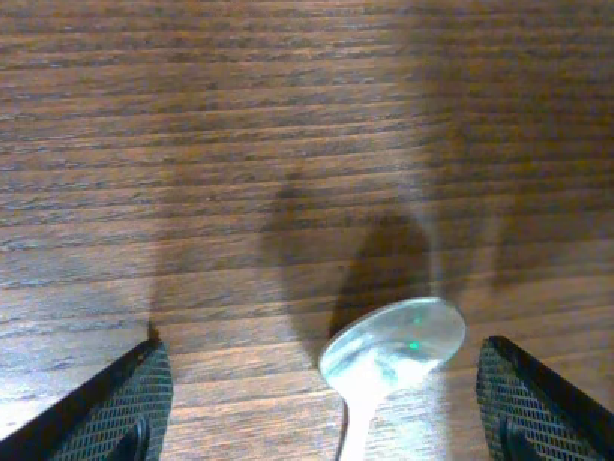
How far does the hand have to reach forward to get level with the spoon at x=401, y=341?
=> The spoon at x=401, y=341 is 0.8 cm ahead.
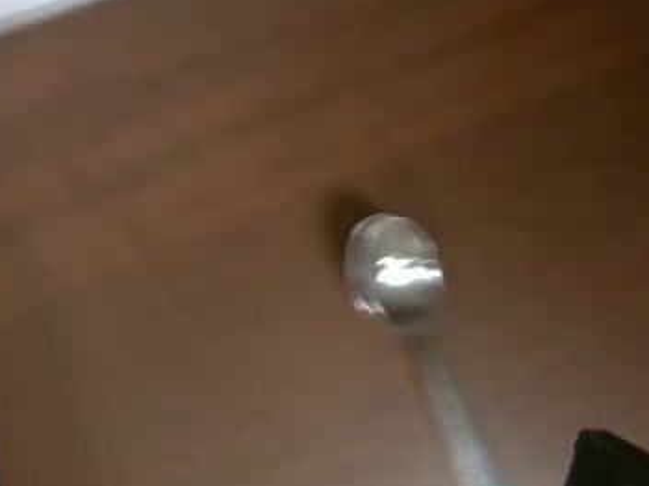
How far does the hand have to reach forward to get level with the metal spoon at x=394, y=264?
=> The metal spoon at x=394, y=264 is 20.9 cm ahead.
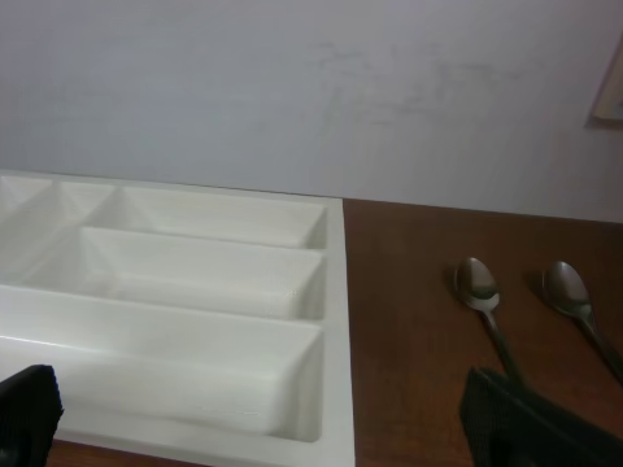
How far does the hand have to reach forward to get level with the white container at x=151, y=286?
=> The white container at x=151, y=286 is 28.6 cm ahead.
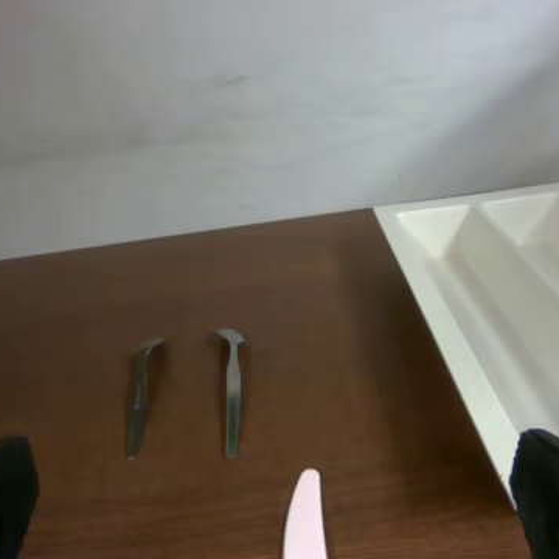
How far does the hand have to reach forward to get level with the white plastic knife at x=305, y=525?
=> The white plastic knife at x=305, y=525 is 11.2 cm ahead.
